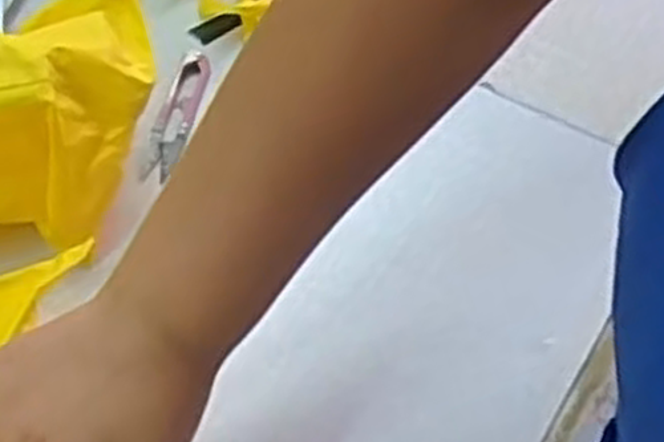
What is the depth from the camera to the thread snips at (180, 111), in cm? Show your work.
Edges: (205, 54), (143, 180)
Physical size across the line of sight: about 8.9 cm
Size in pixels = sqrt((205 - 143)^2 + (180 - 54)^2) = 140 px
Focal length: about 1040 px
Distance = focal length * physical size / size in pixels = 1040 * 8.9 / 140 = 66.1 cm
